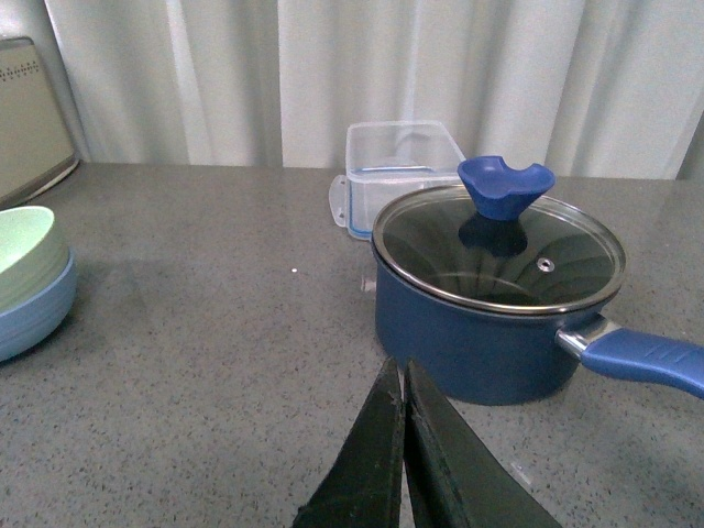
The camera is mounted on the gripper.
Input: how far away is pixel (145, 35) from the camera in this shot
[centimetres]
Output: 58.0
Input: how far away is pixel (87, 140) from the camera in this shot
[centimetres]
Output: 65.9
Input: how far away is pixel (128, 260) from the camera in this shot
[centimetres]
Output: 44.4
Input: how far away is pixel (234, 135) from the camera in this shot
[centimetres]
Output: 64.5
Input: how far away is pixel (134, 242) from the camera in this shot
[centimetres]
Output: 47.5
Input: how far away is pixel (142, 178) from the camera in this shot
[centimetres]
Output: 63.4
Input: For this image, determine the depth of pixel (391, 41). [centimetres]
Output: 56.8
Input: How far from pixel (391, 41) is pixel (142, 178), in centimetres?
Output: 39.8
